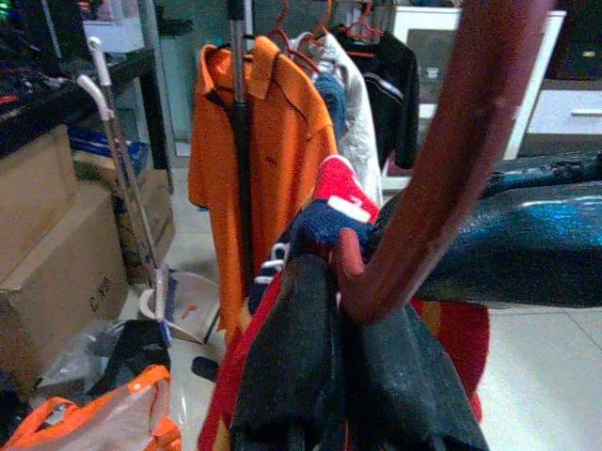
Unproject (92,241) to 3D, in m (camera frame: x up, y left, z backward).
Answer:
(-0.035, 0.533, -0.965)

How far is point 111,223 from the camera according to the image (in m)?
1.065

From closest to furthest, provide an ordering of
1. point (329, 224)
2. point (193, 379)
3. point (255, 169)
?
point (329, 224) < point (255, 169) < point (193, 379)

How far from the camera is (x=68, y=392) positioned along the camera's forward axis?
0.814m

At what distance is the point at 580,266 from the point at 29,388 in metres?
1.027

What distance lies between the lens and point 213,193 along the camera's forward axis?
2.448 feet

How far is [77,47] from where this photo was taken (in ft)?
3.265

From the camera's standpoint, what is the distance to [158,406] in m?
0.690

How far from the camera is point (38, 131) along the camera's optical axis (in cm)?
82.0

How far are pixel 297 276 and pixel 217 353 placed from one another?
105.3 cm

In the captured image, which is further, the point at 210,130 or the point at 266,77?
the point at 210,130

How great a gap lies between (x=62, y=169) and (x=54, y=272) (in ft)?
0.905

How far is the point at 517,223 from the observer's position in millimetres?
69

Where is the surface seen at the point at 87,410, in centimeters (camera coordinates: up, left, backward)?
(-29.7, 35.0, -61.6)

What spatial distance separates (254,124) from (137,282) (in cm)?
81.9

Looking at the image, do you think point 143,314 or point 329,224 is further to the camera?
point 143,314

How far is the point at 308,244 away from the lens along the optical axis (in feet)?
0.318

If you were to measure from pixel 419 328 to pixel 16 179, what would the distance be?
94.6cm

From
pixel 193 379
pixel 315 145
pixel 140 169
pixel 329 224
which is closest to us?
pixel 329 224

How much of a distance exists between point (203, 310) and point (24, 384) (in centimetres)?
45.8

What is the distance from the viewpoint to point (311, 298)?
0.225ft

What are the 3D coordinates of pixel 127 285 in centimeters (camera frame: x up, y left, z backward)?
(-18.1, 54.6, -118.6)
